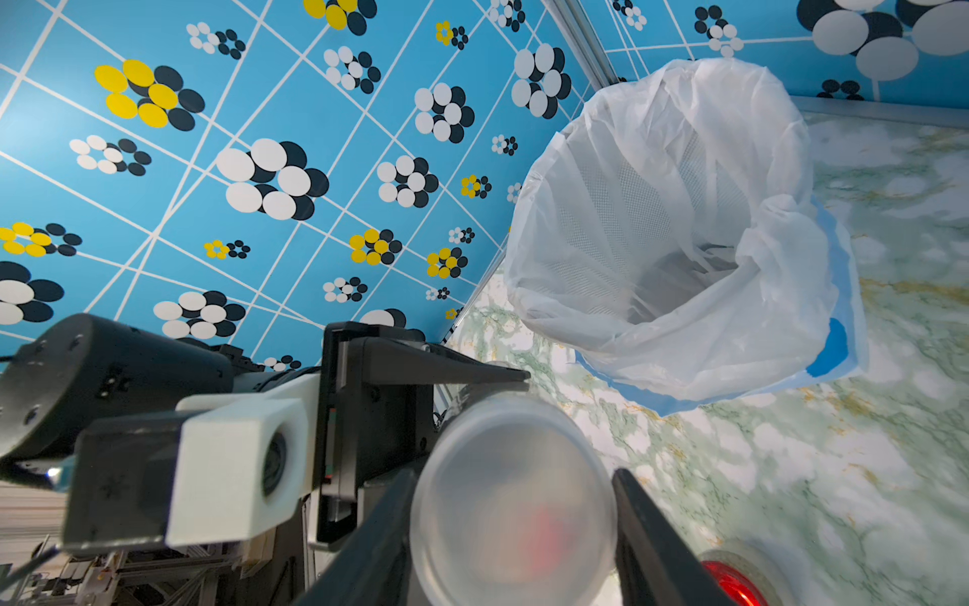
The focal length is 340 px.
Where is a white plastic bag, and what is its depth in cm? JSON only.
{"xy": [654, 210], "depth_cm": 41.4}
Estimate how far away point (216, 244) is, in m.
0.56
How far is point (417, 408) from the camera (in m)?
0.20
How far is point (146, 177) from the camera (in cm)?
48.2
